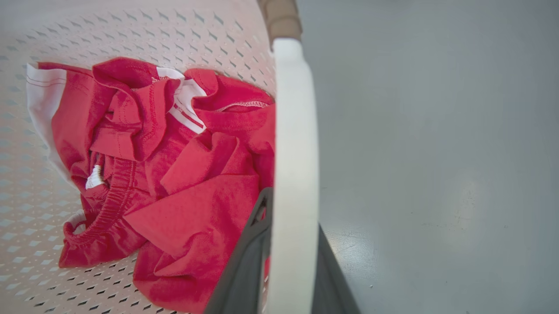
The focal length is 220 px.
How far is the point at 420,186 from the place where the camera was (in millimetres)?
313

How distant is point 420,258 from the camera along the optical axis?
31.5 cm

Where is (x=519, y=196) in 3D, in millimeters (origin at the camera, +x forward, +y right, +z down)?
(272, 319, 29)

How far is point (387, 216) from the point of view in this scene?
0.329m

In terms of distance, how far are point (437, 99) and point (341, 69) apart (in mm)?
144

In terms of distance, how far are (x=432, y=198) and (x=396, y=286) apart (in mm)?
145

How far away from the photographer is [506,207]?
27.8 cm

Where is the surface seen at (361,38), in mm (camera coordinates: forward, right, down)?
(322, 125, -206)

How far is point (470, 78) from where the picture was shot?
286 millimetres

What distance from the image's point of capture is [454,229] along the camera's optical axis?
30.0 cm

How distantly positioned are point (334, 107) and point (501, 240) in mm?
298

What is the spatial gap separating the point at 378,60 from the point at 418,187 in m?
0.198

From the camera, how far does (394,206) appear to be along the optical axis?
32.5cm

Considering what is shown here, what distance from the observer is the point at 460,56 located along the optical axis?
28.9 centimetres

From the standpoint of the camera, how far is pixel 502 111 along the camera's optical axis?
27.5 centimetres

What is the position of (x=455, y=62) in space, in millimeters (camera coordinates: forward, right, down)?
(291, 245, -157)

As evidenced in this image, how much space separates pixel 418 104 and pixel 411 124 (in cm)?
3.1

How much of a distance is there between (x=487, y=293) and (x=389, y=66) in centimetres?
35.1
